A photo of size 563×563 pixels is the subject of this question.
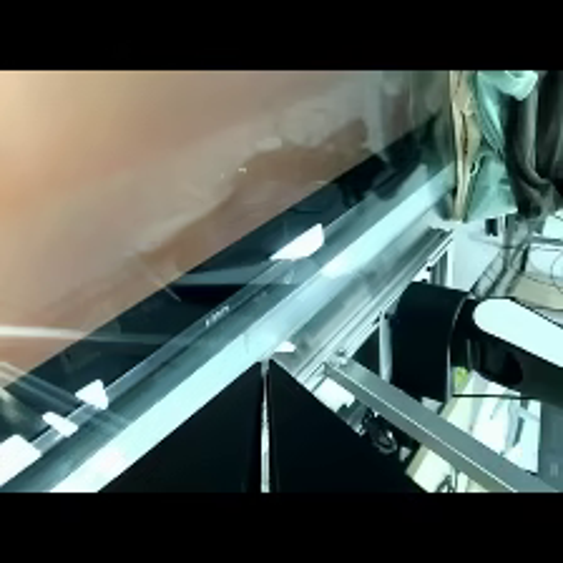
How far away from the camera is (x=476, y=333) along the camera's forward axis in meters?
0.667

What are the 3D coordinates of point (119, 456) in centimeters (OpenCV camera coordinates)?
(-9.8, 11.3, 41.4)

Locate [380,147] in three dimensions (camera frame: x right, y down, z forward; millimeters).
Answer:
(130, -158, 661)

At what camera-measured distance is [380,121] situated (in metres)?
0.648

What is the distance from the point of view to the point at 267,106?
48.1cm

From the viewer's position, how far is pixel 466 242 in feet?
3.232

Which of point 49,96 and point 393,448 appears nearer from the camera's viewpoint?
point 49,96

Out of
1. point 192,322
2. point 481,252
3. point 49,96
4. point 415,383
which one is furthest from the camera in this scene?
point 481,252

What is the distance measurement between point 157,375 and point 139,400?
0.022 meters

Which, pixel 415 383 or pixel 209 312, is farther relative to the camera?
pixel 415 383

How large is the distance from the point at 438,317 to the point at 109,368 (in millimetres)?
417

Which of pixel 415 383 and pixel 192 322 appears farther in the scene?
pixel 415 383

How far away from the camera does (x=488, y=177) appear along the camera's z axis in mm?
848

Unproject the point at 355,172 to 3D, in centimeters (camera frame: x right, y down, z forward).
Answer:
(9.7, -12.4, 62.7)

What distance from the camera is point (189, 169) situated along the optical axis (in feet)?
1.392

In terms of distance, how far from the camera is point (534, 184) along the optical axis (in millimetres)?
809

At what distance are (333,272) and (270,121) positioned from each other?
0.184 m

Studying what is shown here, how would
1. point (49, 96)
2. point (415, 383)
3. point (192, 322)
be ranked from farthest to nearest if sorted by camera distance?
point (415, 383)
point (192, 322)
point (49, 96)

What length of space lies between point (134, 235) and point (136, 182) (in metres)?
0.034

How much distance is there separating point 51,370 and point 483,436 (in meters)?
1.297

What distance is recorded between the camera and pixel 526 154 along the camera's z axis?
2.600ft

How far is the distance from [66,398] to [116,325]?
56mm

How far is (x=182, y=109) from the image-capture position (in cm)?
40.5
